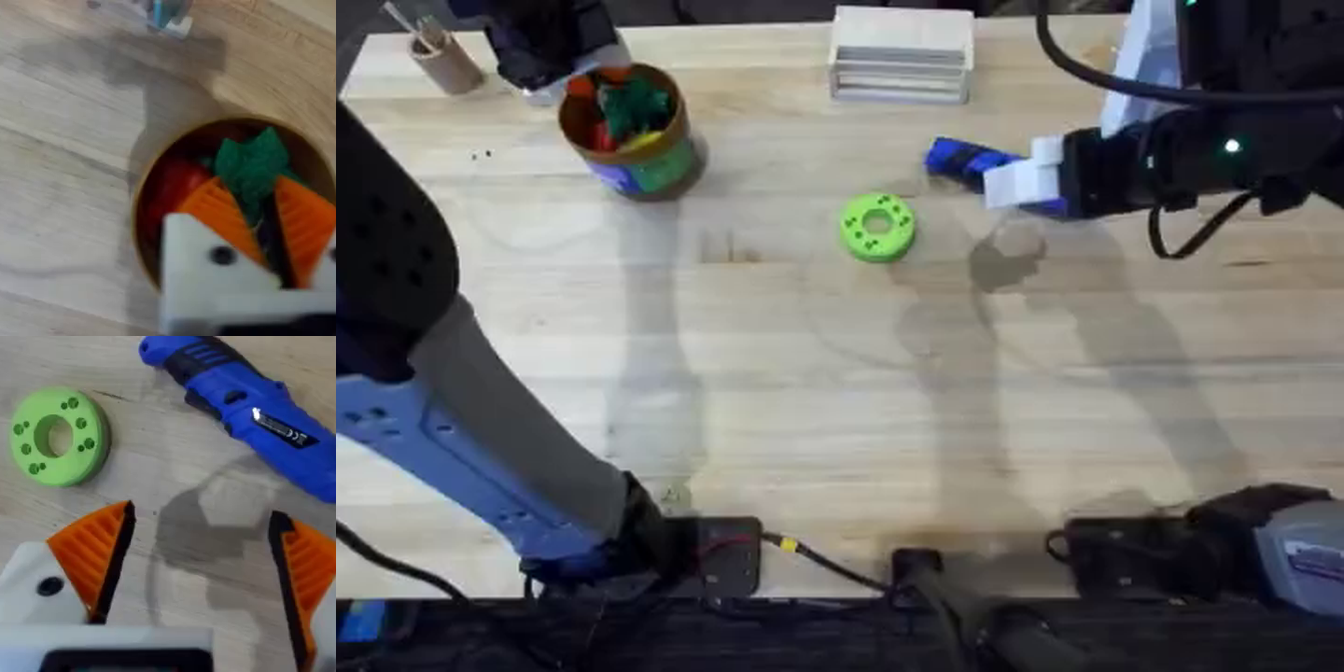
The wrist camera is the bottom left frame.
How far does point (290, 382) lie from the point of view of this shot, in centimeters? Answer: Roughly 27.7 centimeters.
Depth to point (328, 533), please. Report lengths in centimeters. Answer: I'd estimate 27.7 centimeters.
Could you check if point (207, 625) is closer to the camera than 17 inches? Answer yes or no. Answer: yes
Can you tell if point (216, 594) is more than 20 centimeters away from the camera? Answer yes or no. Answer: yes
